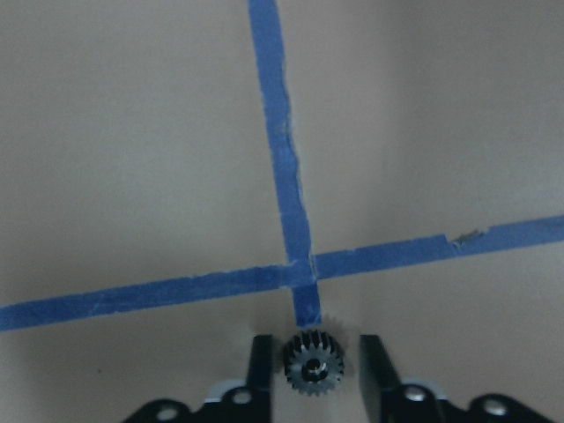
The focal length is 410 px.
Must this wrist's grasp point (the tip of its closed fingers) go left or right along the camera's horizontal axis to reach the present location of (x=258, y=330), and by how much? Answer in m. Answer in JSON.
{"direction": "left", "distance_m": 0.022}

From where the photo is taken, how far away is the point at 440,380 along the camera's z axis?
16.3 centimetres

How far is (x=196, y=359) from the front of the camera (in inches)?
6.24

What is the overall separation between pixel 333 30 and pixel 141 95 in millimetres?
69

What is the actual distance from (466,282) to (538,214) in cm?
3.6

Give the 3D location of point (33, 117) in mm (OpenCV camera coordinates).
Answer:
(-87, -33, 140)

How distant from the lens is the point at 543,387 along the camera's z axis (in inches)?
6.51

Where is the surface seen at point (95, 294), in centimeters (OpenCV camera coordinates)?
(-7.0, 3.0, 15.3)

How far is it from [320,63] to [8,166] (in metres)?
0.12

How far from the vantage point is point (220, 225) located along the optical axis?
149 millimetres

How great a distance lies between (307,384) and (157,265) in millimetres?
69

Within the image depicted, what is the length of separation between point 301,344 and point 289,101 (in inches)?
3.45

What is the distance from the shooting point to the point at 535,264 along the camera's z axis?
15.6cm

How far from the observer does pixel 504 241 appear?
154mm

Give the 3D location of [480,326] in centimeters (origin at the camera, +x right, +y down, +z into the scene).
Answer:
(7.7, 4.4, 16.0)

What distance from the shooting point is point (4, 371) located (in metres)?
0.16

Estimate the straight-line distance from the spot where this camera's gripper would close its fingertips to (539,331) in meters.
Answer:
0.09

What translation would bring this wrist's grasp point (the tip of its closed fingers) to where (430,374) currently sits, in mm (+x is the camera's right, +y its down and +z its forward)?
(46, 7, 2)

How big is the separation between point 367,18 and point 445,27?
2.7 centimetres

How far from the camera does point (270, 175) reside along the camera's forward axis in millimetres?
146

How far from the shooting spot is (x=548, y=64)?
0.467ft

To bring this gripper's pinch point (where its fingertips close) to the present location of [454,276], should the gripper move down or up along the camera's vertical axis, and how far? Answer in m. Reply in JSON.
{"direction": "up", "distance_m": 0.033}
